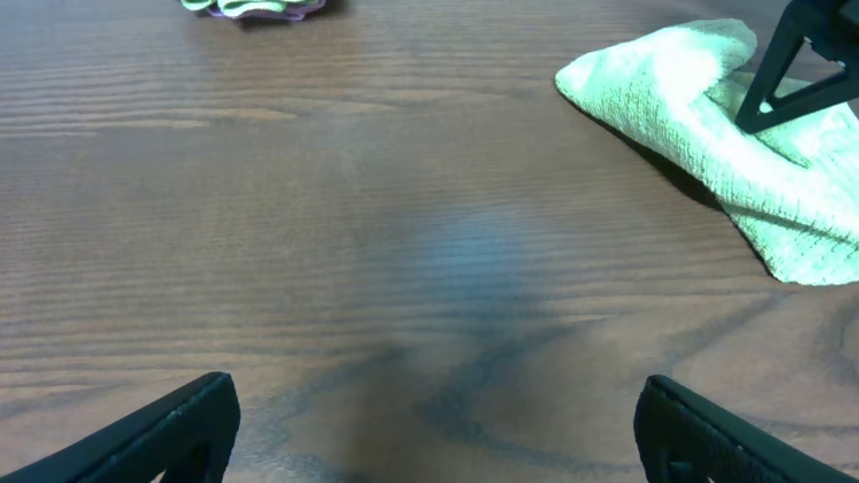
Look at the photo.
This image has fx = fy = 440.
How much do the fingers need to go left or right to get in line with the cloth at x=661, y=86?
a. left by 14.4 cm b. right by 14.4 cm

b

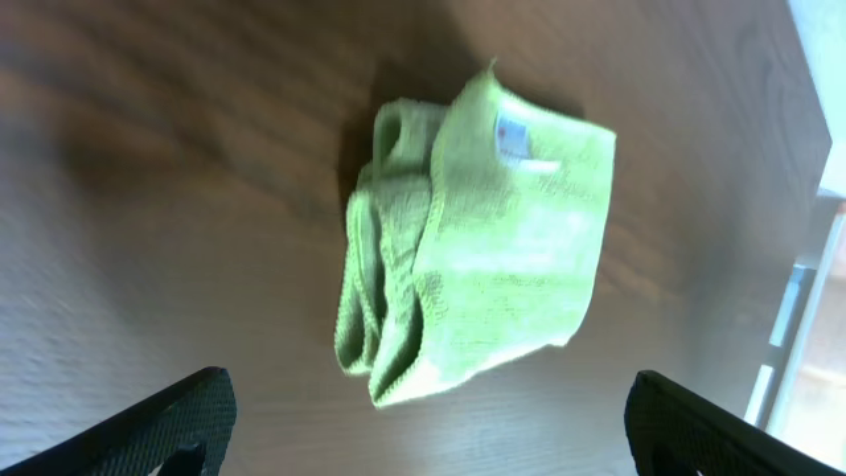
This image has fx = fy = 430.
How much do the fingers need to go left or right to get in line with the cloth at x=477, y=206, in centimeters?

Right by 2.0 cm.

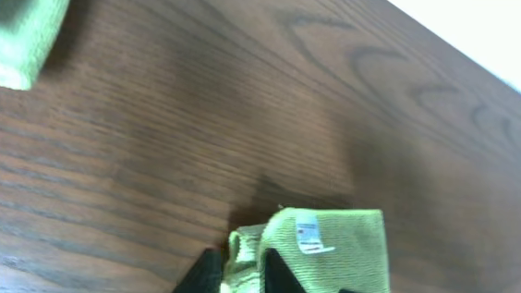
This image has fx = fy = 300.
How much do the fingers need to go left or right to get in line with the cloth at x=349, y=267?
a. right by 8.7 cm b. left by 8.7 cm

a

